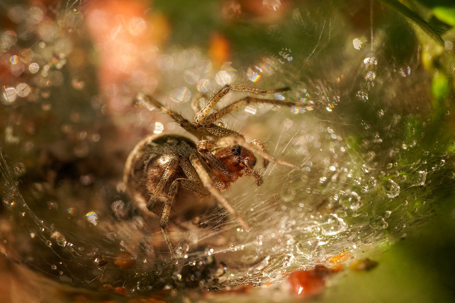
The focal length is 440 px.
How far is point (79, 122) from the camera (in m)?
0.061
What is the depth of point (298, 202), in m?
0.045
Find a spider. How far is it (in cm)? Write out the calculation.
Position in the image: (195, 159)
Edges: (132, 200), (288, 88)
Span in pixels = sqrt((288 - 132)**2 + (200 - 88)**2) = 192 px
Physical span ~ 2.1 cm
Depth = focal length * physical span / span in pixels = 440 * 2.1 / 192 = 4.8 cm
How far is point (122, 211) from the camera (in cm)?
5.4
